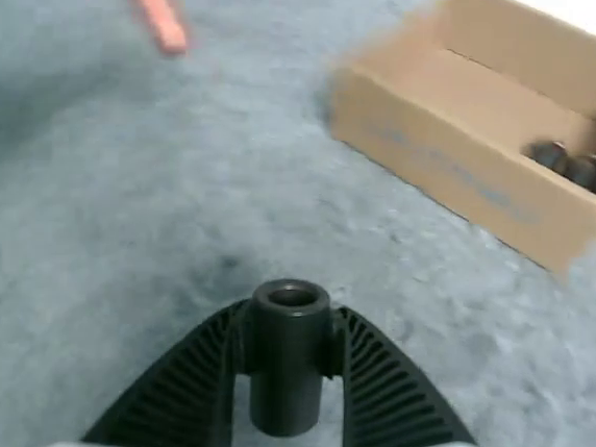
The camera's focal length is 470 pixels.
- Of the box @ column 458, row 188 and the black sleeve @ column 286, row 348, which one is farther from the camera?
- I think the box.
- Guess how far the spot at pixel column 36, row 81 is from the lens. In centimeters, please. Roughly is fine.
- Its depth is about 30 cm.
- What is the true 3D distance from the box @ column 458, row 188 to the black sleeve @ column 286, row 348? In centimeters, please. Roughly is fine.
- That's roughly 17 cm.
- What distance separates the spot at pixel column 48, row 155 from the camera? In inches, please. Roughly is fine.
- Around 10 in.
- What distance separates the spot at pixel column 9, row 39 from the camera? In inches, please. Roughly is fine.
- Around 13 in.
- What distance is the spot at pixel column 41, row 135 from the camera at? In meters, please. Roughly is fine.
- About 0.27 m.
